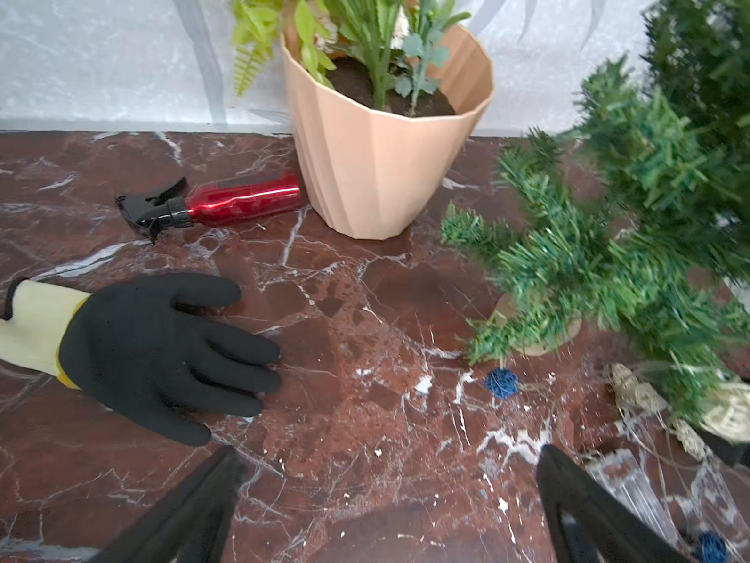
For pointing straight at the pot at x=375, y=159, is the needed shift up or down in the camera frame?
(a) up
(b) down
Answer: a
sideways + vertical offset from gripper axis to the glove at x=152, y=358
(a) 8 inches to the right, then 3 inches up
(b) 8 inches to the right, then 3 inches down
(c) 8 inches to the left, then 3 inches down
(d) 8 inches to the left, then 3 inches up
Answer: c
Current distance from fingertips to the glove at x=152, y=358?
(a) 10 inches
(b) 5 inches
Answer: a
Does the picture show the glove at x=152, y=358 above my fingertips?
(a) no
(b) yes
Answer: b
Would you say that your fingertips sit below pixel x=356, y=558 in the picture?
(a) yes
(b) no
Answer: b
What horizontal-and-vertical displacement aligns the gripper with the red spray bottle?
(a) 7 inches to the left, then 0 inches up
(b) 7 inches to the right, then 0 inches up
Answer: a
